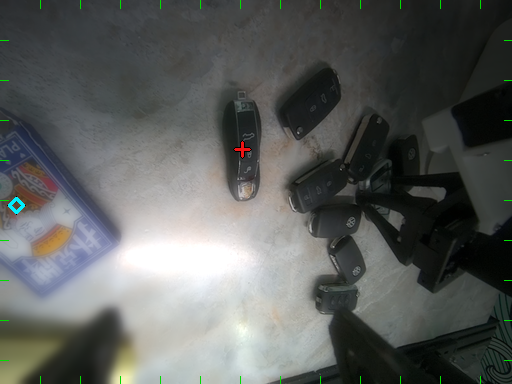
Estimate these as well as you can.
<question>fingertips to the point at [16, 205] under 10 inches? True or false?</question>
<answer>true</answer>
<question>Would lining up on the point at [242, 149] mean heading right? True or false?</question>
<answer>true</answer>
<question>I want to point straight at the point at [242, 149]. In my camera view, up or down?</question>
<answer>up</answer>
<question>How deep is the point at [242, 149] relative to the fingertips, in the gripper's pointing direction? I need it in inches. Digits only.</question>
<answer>4.1</answer>
